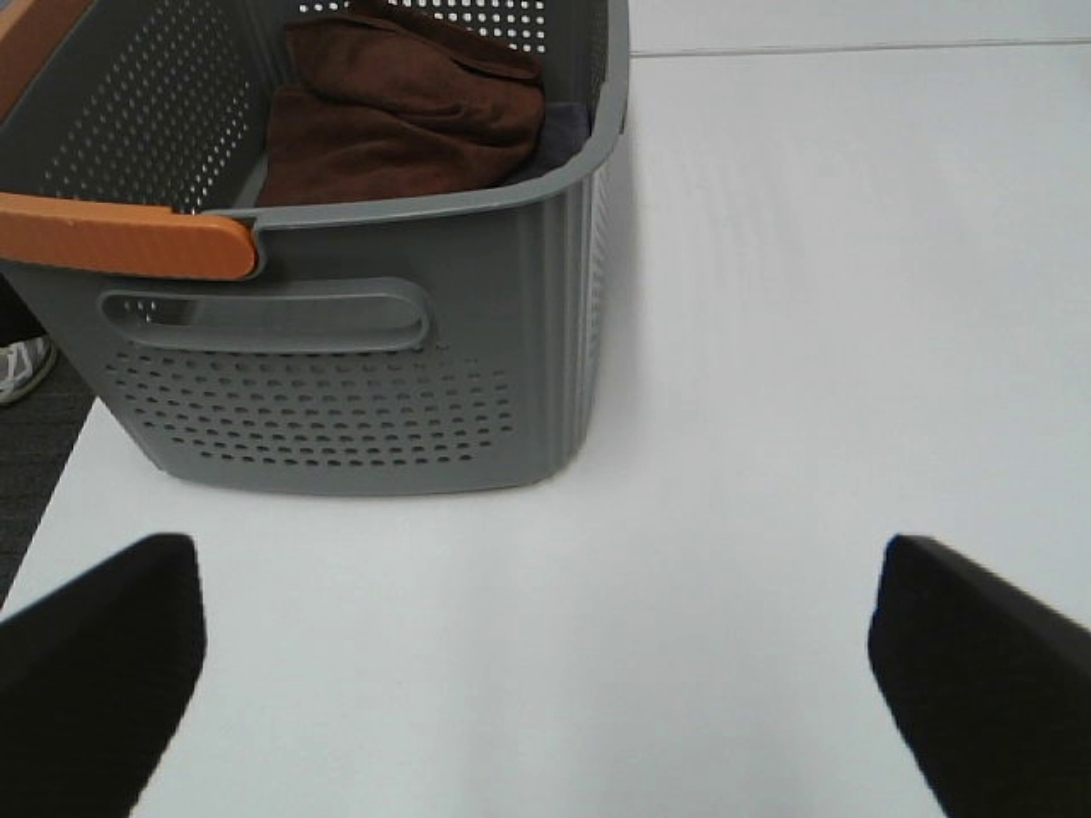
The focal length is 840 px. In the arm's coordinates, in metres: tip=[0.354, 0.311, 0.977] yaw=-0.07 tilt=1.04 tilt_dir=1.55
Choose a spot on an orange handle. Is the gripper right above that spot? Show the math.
Orange handle: at (120, 232)
Going straight down, the gripper lands: below the image
Gap right in the image: about -0.139 m
Gap up in the image: about 0.155 m
Image right, in the arm's axes = (cos(yaw), sin(yaw)) = (cos(-0.07), sin(-0.07)) = (0.998, -0.070)
Image up, in the arm's axes = (-sin(yaw), cos(yaw)) = (0.070, 0.998)
Move = gap right * image right + gap up * image up = -0.139 * (0.998, -0.070) + 0.155 * (0.070, 0.998) = (-0.128, 0.164) m
New position = tip + move = (0.354, 0.311) + (-0.128, 0.164) = (0.226, 0.475) m
Length of the move = sqrt((-0.128)^2 + 0.164^2) = 0.208 m
Lined up (within 0.02 m)? 0.208 >= 0.02, so no
